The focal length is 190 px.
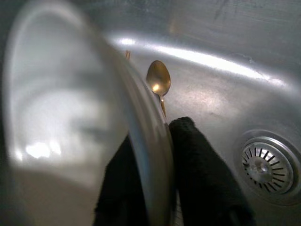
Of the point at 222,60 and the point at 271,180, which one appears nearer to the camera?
the point at 271,180

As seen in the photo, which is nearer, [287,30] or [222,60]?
[287,30]

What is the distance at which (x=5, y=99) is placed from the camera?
0.501ft

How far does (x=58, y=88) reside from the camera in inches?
5.81

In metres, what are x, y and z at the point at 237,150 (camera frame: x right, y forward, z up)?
(0.132, 0.280, -0.057)

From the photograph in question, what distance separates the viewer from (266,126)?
0.958 feet

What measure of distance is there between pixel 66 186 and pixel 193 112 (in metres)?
0.211

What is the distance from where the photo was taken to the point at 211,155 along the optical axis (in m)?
0.066

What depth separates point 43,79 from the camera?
145 mm

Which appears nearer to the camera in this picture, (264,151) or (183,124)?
(183,124)

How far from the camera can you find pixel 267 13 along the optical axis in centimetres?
25.7

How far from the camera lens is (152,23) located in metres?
0.323

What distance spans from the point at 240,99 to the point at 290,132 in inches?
3.37

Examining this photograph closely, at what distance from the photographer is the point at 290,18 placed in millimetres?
251

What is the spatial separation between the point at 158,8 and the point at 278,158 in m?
0.295

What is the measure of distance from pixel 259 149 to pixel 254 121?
0.044 m

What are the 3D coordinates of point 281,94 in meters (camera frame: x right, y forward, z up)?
(0.211, 0.299, 0.027)

